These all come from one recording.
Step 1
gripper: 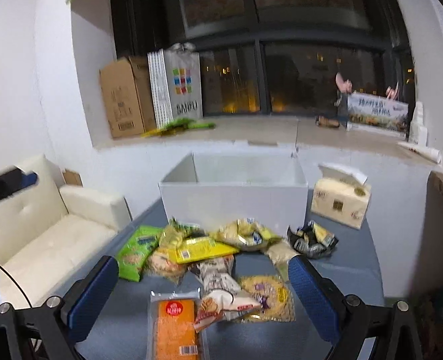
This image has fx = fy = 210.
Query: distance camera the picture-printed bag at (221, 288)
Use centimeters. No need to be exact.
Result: 21
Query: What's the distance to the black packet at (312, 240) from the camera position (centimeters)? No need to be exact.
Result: 31
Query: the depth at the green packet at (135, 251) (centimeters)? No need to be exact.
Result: 36
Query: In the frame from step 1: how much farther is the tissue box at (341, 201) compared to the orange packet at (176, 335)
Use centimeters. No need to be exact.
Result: 18
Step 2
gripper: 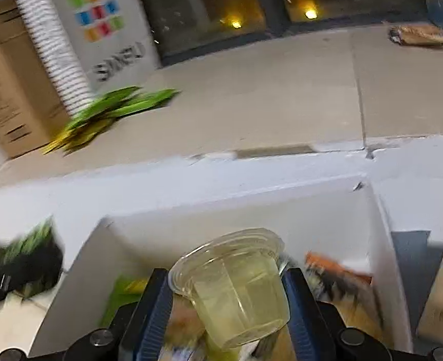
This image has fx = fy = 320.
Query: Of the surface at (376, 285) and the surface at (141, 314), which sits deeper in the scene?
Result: surface at (376, 285)
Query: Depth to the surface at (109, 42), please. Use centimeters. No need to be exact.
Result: 72
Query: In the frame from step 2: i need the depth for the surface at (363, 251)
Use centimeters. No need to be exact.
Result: 29
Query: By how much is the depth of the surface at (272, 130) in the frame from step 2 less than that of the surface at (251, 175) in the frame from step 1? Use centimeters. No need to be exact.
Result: 20
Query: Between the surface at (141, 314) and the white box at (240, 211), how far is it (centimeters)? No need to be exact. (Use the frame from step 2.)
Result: 22
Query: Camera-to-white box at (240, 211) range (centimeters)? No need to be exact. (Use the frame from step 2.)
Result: 30
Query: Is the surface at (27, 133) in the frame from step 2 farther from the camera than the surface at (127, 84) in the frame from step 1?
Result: no
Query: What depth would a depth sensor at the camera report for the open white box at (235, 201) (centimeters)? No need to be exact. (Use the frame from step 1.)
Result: 37
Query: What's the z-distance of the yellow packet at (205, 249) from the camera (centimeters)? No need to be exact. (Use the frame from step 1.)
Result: 34
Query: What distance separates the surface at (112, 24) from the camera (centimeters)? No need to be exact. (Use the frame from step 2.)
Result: 73
